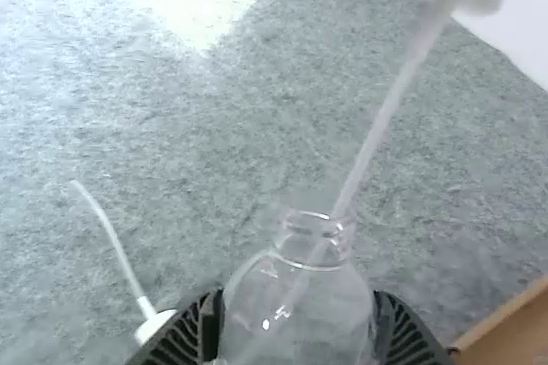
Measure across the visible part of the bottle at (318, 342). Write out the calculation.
Actual size ~ 4.3 cm
Endpoints: (222, 334), (372, 347)
Size in pixels = sqrt((372 - 222)**2 + (347 - 334)**2) = 151 px
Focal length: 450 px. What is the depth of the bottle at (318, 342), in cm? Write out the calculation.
Distance = focal length * actual size / size in pixels = 450 * 4.3 / 151 = 12.8 cm
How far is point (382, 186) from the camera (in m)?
0.330
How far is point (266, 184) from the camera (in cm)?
31.4
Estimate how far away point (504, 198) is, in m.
0.342
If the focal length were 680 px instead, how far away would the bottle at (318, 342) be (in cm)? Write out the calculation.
Distance = focal length * actual size / size in pixels = 680 * 4.3 / 151 = 19.4 cm
